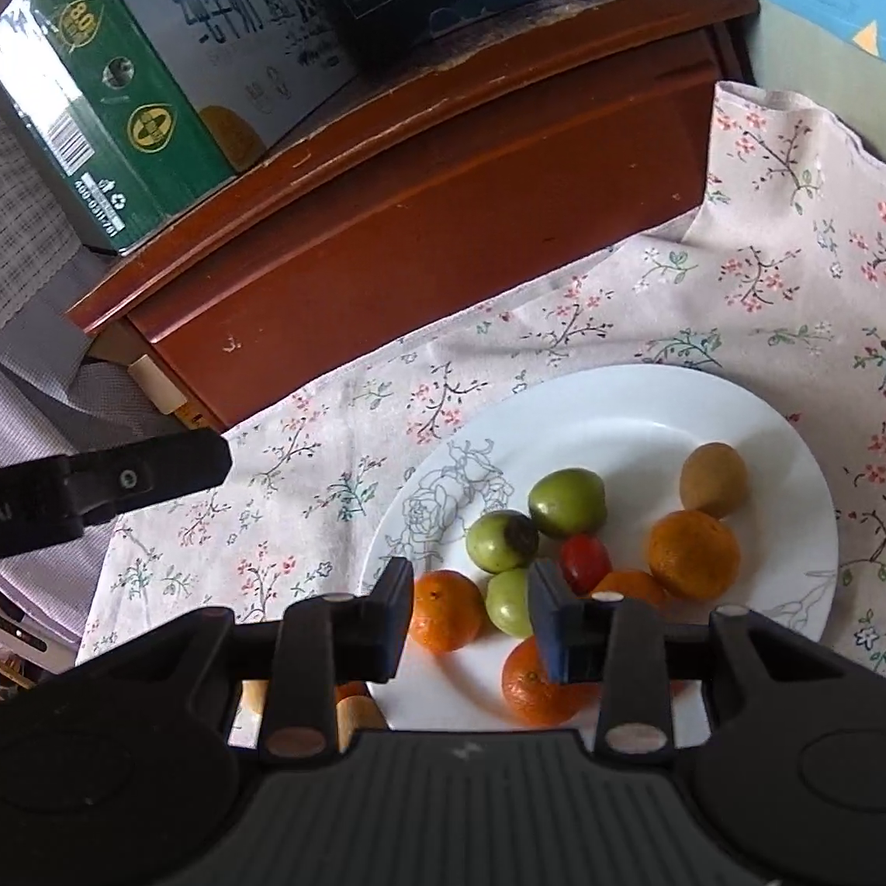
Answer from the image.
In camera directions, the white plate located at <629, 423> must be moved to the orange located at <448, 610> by 85 millimetres left, 74 millimetres down and 48 millimetres back.
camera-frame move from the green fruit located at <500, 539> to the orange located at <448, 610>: 20 millimetres left, 27 millimetres down and 6 millimetres back
